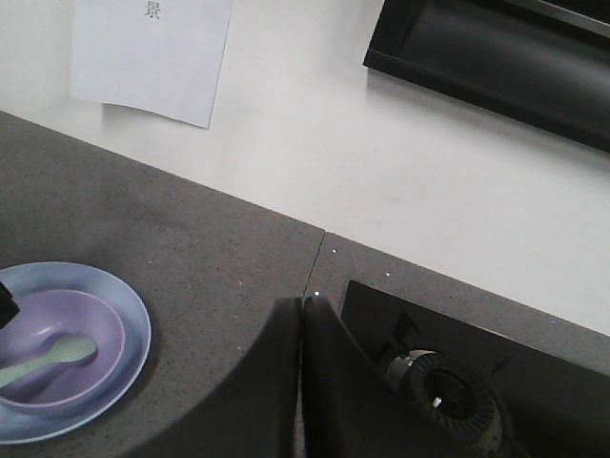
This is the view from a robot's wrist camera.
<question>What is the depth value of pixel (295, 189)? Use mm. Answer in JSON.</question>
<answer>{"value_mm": 785}</answer>
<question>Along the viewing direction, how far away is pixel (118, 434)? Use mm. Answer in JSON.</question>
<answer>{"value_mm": 463}</answer>
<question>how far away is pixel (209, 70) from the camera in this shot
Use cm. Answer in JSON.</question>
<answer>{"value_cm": 70.6}</answer>
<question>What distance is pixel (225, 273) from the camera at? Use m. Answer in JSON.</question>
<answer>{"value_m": 0.673}</answer>
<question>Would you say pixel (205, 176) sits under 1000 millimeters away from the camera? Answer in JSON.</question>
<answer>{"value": true}</answer>
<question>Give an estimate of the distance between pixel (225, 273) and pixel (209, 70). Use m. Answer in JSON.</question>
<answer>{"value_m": 0.300}</answer>
